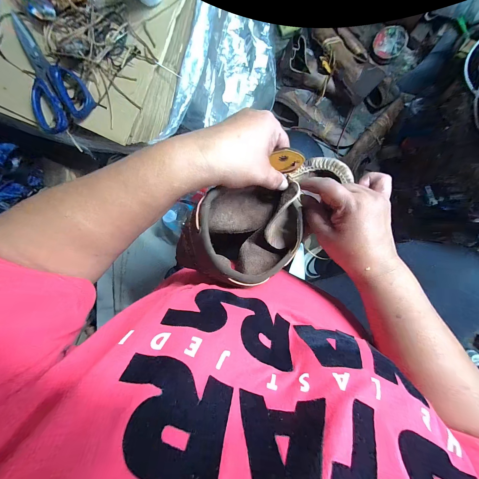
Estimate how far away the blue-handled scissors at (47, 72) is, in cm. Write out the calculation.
Edges: (11, 14), (79, 122)
True size across the view ≈ 17.8 cm
Size in the image = √((79 - 11)² + (122 - 14)²) = 128 px
Focal length ≈ 220 px
Distance from the camera = focal length · true size / size in the image = 220 · 17.8 / 128 = 30.6 cm
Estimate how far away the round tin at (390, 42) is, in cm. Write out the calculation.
Edges: (372, 42), (407, 42)
True size across the view ≈ 10.4 cm
Size in the image = 407 - 372 = 35 px
Distance from the camera = focal length · true size / size in the image = 220 · 10.4 / 35 = 65.4 cm
